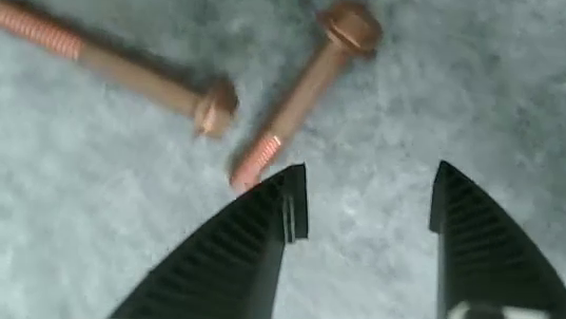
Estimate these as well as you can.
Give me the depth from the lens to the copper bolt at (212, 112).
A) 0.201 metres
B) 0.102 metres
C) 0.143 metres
C
